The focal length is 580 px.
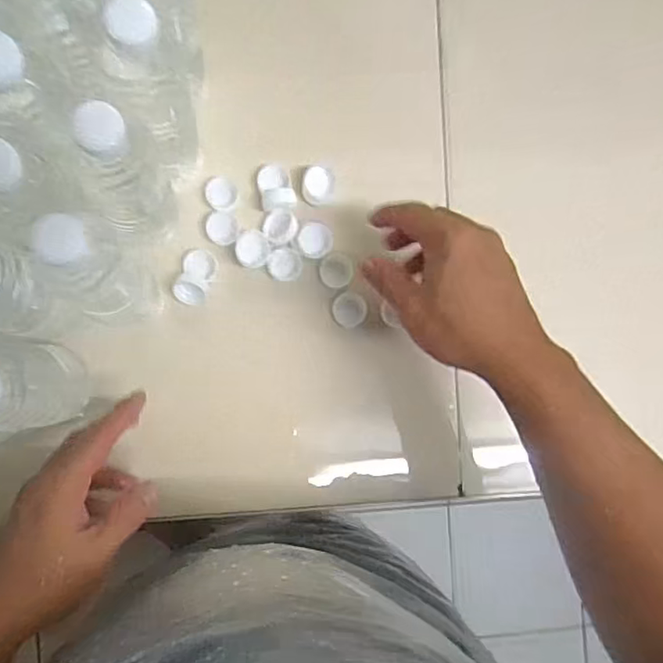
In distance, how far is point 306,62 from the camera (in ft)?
1.696

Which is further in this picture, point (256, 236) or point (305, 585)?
point (256, 236)

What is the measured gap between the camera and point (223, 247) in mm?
484

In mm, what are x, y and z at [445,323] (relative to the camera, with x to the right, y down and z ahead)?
(67, -4, 364)

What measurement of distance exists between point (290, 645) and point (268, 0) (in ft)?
1.612

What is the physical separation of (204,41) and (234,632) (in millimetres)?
454

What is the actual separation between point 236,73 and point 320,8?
0.089 metres

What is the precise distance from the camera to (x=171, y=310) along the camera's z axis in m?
0.470

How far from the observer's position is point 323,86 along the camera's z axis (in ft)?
1.701

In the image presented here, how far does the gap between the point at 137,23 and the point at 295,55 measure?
0.218 m

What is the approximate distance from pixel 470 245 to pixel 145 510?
10.63 inches

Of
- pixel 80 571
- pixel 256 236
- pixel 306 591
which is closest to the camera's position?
pixel 306 591

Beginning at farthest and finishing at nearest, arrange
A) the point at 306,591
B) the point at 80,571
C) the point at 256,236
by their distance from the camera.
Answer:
1. the point at 256,236
2. the point at 80,571
3. the point at 306,591

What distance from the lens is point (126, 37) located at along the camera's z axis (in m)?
0.320

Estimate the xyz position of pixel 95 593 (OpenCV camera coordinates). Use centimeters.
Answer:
(-14.4, 15.8, 33.0)

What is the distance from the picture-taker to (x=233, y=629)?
25.8 centimetres

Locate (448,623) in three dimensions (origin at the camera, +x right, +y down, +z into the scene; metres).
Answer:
(0.085, 0.219, 0.428)

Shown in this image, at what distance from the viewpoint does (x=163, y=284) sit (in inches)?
18.29

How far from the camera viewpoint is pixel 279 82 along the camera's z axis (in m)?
0.514

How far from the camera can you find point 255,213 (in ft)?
1.617

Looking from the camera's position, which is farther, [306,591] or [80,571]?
[80,571]

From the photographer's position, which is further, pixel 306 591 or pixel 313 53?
pixel 313 53

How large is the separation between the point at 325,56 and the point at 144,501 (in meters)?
0.395
